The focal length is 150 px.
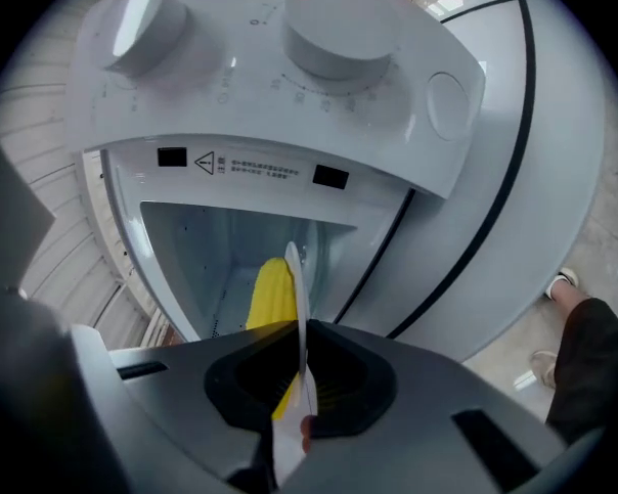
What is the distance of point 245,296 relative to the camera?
0.35 meters

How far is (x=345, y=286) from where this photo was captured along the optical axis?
7.48 inches

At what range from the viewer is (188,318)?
0.621ft

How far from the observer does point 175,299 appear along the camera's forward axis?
0.16 metres

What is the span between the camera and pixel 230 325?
28.2cm

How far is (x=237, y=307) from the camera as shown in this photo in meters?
0.32

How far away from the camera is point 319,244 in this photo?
0.671 feet
